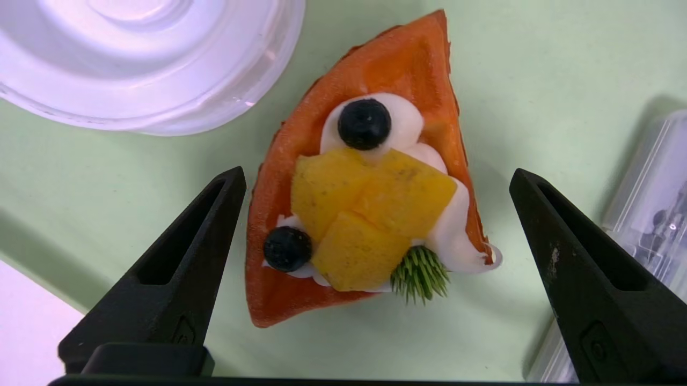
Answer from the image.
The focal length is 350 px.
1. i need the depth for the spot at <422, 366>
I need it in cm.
Estimated at 14.9 centimetres.
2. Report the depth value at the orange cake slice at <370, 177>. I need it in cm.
Approximately 8.3 centimetres.
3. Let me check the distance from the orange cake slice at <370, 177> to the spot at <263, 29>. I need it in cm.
Close to 5.2 centimetres.
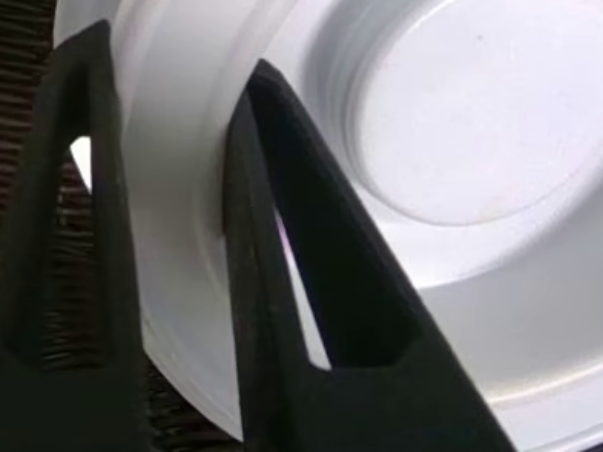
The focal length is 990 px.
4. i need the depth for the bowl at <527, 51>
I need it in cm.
Estimated at 16.9 centimetres.
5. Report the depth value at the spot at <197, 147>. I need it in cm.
Approximately 14.8 centimetres.
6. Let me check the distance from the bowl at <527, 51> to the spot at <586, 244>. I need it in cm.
Close to 5.2 centimetres.
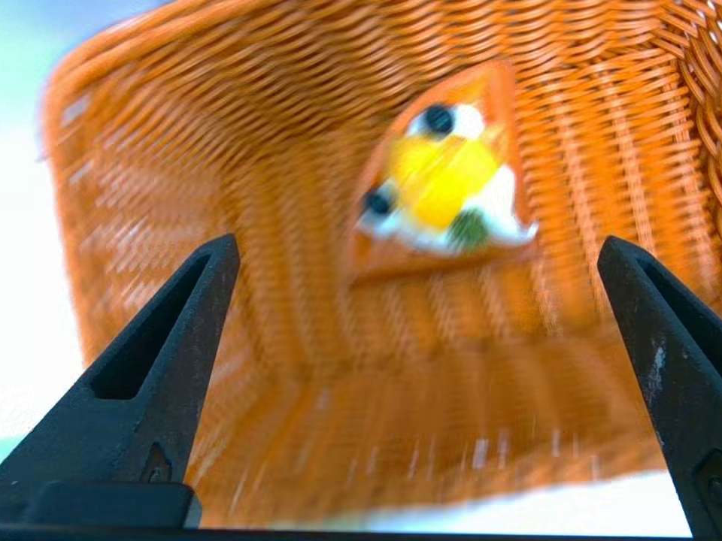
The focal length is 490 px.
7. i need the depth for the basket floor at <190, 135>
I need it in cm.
Estimated at 24.4 centimetres.
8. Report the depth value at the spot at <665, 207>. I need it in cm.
Approximately 21.7 centimetres.
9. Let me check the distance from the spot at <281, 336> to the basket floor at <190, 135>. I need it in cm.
Close to 11.2 centimetres.
